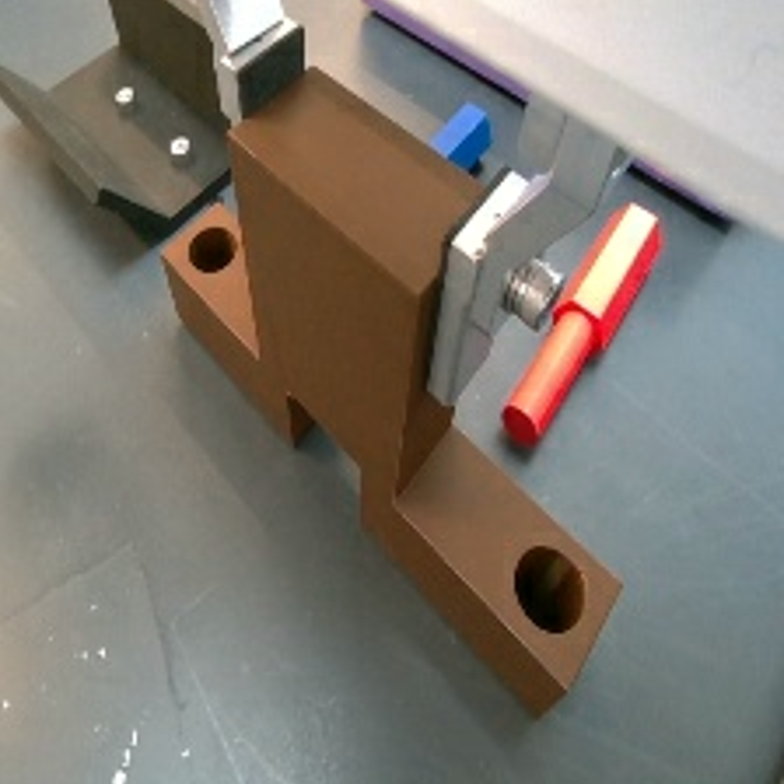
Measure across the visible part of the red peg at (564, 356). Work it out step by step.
Physical size ≈ 9.8 cm
Edges: (518, 438), (647, 213)
Size in pixels = √((647 - 518)² + (438 - 213)²) = 259 px
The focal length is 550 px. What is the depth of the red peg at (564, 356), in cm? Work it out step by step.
Distance = focal length · physical size / size in pixels = 550 · 9.8 / 259 = 20.8 cm
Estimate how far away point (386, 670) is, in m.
0.175
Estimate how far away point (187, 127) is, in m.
0.290
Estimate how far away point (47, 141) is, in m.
0.242
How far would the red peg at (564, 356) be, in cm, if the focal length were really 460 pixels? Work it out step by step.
Distance = focal length · physical size / size in pixels = 460 · 9.8 / 259 = 17.4 cm
